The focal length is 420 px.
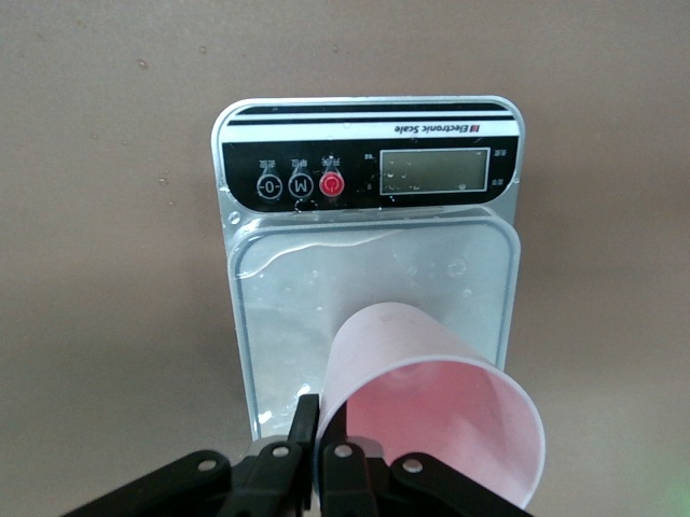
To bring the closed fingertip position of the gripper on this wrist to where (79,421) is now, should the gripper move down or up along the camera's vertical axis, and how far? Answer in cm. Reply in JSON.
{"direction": "down", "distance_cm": 3.6}

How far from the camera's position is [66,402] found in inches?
9.89

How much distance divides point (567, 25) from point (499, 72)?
39 millimetres

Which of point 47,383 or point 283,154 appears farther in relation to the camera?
point 47,383

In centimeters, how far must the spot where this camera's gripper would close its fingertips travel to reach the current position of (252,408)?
8.1

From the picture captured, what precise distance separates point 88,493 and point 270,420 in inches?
6.09

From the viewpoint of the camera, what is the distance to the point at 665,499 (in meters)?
0.365

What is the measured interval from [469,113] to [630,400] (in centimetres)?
26.3

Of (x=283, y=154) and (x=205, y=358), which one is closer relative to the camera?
(x=283, y=154)

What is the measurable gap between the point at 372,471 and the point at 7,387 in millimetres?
242

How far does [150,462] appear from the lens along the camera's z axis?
277 mm

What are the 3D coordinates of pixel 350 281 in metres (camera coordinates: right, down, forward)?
(0.001, 0.009, 0.212)

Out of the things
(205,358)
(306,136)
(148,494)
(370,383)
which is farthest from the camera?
(205,358)

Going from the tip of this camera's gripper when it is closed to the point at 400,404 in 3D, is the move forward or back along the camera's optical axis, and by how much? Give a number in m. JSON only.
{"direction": "forward", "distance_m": 0.054}

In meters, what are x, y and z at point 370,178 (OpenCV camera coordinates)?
(0.010, -0.040, 0.197)

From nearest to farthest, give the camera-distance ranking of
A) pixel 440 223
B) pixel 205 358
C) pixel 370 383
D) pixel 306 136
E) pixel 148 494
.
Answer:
pixel 148 494 < pixel 306 136 < pixel 440 223 < pixel 370 383 < pixel 205 358

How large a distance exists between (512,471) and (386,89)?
178 millimetres

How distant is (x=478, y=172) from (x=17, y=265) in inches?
9.47

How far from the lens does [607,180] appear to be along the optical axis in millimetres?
240

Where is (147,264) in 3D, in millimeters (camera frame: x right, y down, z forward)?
(-109, 1, 225)

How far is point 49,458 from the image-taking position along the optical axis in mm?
265

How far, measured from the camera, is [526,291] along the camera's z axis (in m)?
0.262

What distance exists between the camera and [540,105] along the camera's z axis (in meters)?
0.218

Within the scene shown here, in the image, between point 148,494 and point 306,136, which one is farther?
point 306,136

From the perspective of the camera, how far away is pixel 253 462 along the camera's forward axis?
11.4 cm

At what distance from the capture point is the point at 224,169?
0.625 feet

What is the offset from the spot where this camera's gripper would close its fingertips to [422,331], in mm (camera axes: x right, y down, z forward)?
(41, -34, 8)
